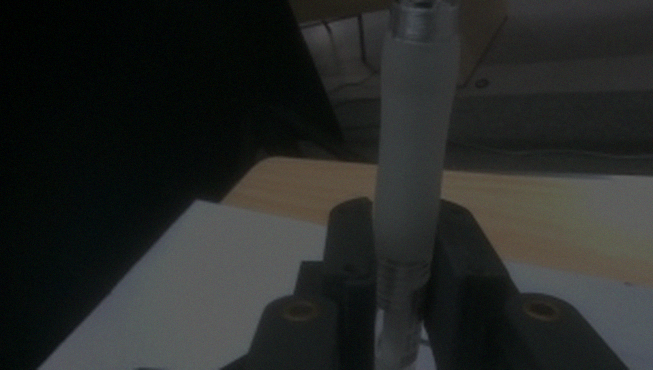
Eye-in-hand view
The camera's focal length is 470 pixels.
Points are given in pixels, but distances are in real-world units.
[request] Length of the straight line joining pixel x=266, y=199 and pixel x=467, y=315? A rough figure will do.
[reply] 42 cm
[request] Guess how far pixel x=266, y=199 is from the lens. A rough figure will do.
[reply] 48 cm
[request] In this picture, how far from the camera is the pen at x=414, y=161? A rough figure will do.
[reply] 8 cm
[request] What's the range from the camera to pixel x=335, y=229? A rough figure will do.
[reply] 9 cm
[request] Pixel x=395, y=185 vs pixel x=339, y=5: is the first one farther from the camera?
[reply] nope
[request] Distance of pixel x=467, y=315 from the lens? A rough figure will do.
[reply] 7 cm
